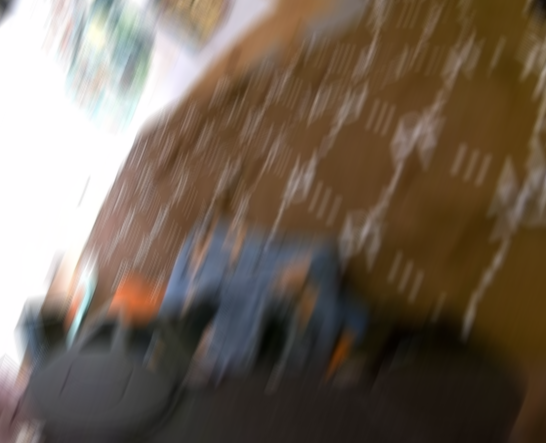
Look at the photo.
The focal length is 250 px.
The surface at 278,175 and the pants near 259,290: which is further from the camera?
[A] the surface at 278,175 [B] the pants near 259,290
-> [A] the surface at 278,175
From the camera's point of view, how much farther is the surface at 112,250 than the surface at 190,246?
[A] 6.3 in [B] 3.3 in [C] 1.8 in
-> [A] 6.3 in
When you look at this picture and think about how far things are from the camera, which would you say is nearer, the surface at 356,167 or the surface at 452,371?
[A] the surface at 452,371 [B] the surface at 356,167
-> [A] the surface at 452,371
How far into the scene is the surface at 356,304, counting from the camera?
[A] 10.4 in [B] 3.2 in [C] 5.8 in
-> [C] 5.8 in
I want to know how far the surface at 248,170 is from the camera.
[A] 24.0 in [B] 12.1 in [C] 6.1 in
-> [B] 12.1 in
